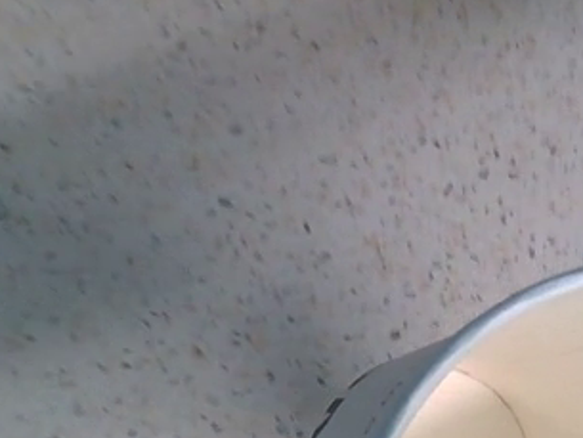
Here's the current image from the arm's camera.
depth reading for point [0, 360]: 23 cm
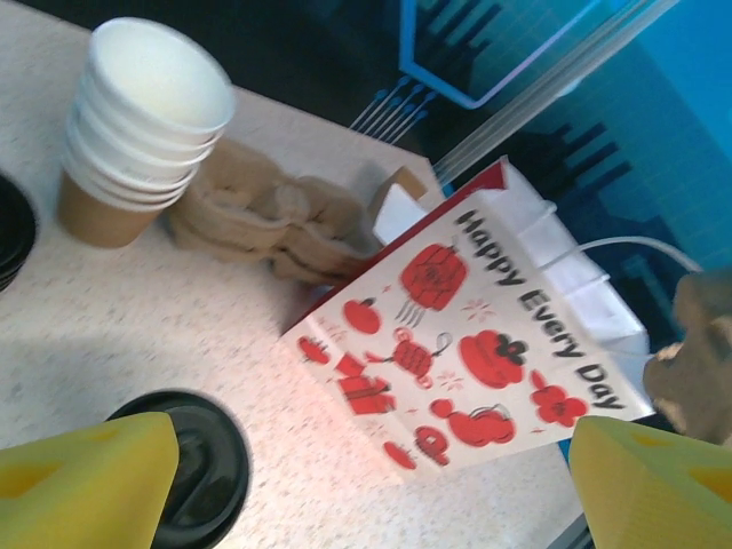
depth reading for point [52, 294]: 34 cm
